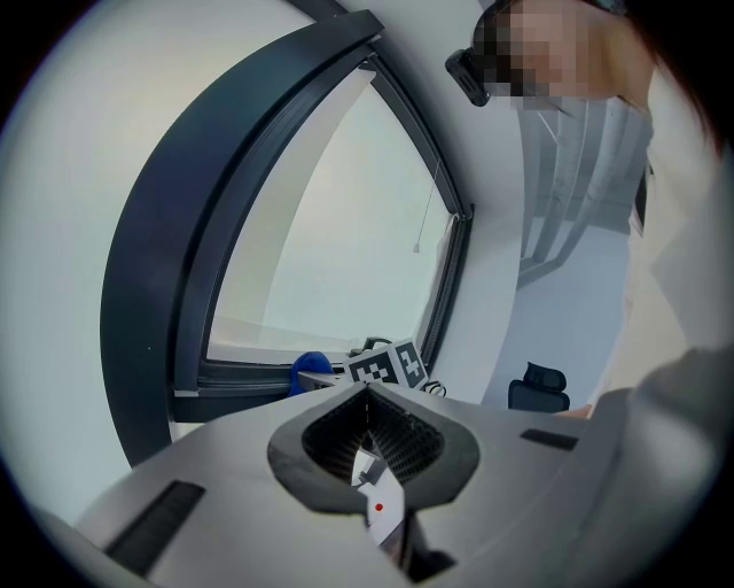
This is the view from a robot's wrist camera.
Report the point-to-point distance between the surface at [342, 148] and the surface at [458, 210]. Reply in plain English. From the surface at [342, 148] to the surface at [458, 210] it is 635 millimetres.
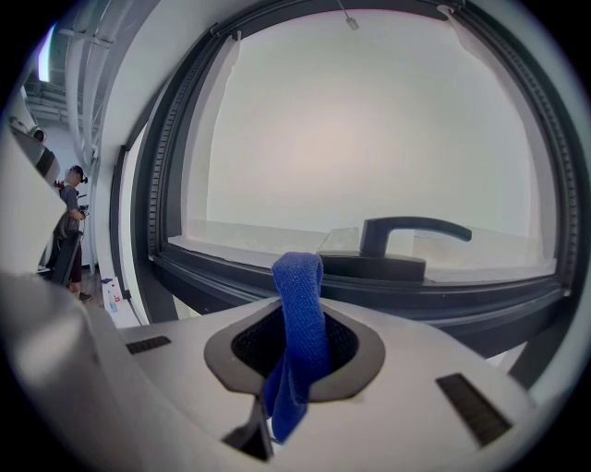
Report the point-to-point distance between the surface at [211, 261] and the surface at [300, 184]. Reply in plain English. From the surface at [211, 261] to the surface at [300, 184] it is 163 millimetres.
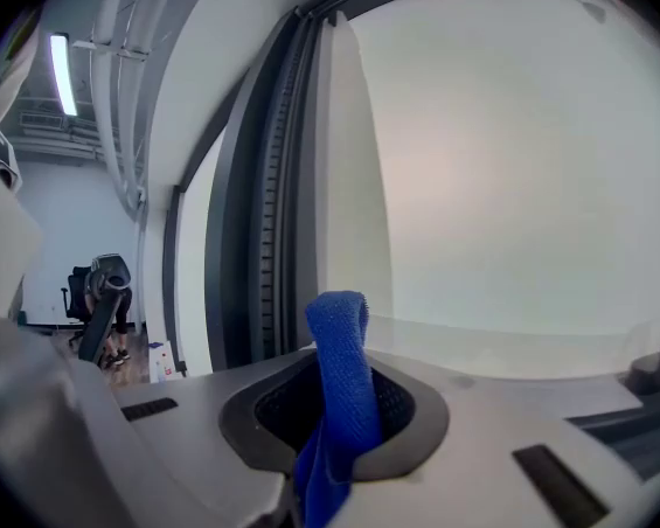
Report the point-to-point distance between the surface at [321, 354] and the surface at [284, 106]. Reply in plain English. From the surface at [321, 354] to the surface at [284, 106] it is 278 millimetres.
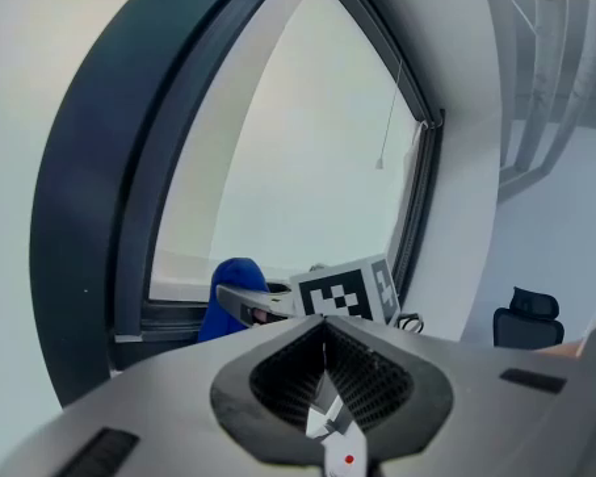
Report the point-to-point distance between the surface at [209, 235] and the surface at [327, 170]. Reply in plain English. From the surface at [209, 235] to the surface at [327, 170] it is 291 millimetres.
